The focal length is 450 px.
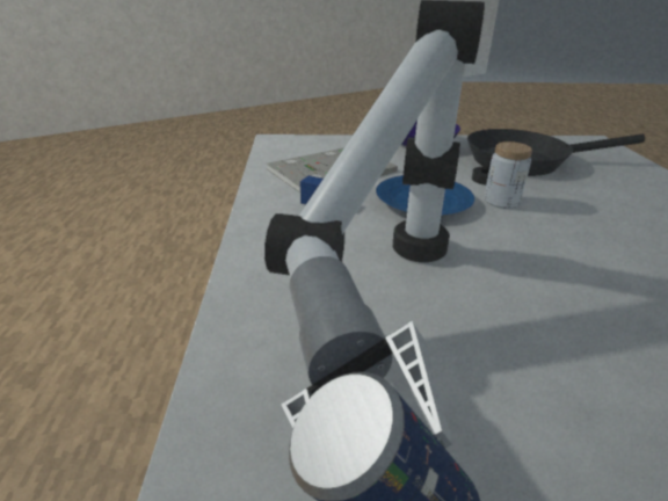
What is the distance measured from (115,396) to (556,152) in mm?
1353

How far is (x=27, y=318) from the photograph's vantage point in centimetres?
156.7

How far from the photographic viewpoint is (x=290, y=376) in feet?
1.584

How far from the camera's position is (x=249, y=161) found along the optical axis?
1.044m

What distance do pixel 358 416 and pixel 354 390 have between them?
0.016 metres

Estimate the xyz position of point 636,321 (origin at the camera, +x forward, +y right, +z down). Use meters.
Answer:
(0.566, 0.391, 0.092)

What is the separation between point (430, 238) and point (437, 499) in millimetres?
483

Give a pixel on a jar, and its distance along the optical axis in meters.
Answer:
[508,174], 0.810 meters

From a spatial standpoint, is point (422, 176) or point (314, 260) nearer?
point (314, 260)

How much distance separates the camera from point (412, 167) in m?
0.616

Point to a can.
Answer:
(379, 463)

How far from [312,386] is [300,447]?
0.337 feet

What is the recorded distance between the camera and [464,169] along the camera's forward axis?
40.21 inches

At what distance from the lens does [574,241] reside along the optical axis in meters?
0.743

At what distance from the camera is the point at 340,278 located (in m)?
0.381

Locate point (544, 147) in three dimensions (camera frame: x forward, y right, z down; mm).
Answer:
(1109, 527, -257)

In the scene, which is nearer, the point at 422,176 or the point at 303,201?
the point at 422,176

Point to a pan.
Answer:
(539,147)

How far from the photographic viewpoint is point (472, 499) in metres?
0.258

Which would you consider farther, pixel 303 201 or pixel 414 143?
pixel 303 201
